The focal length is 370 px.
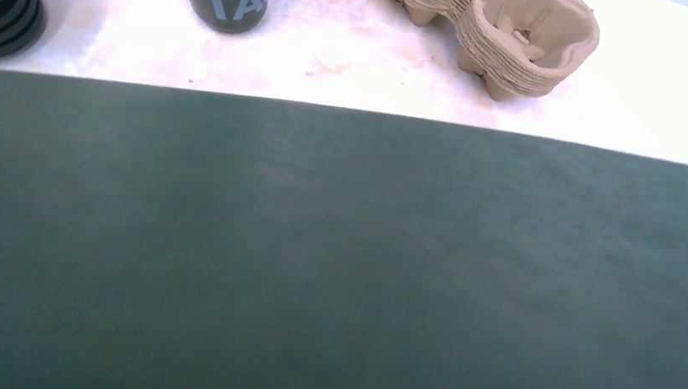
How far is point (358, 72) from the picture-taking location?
1.113 ft

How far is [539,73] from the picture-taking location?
0.946ft

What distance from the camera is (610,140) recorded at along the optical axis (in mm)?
369

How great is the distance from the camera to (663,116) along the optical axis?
0.39m

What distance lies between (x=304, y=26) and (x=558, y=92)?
26.8 cm

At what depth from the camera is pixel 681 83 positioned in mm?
415

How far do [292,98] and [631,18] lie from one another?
0.43 metres

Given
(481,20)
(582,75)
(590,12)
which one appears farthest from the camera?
(582,75)

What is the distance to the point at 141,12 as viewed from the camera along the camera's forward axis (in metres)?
0.32

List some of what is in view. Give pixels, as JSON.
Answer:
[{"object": "green sheet", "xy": [346, 262]}]

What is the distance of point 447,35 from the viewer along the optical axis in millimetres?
372

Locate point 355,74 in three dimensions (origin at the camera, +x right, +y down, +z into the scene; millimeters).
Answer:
(11, -111, 338)

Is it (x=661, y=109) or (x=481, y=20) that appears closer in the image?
(x=481, y=20)

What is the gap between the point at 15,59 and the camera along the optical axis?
285 millimetres

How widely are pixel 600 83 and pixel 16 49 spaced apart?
1.776 ft

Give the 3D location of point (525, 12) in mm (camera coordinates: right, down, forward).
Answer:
(169, -169, 335)

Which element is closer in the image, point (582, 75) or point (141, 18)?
point (141, 18)

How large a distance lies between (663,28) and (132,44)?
1.938ft
